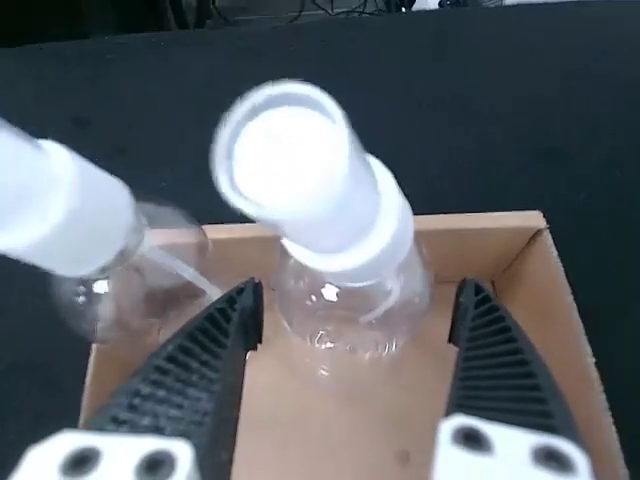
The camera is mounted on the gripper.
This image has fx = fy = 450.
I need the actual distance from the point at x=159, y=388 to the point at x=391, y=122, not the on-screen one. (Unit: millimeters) 184 millimeters or so.
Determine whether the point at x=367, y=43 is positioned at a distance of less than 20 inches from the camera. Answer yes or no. Yes.
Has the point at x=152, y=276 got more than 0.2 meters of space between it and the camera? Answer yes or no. No.
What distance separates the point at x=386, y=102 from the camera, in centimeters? About 23.9 centimeters.
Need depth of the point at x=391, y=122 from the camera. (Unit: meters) The point at x=391, y=122 sits about 0.234 meters away.
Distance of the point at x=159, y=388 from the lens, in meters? Around 0.089 meters.
